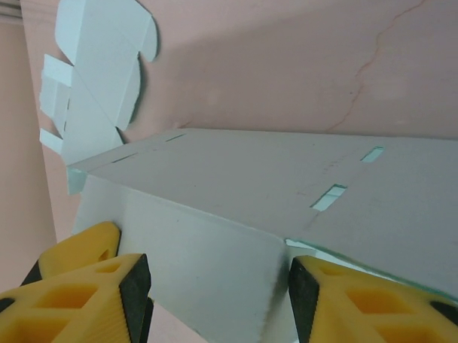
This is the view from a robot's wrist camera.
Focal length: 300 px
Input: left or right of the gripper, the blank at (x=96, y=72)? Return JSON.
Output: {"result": "left"}
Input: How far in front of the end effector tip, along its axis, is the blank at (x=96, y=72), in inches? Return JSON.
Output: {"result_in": 12.7}
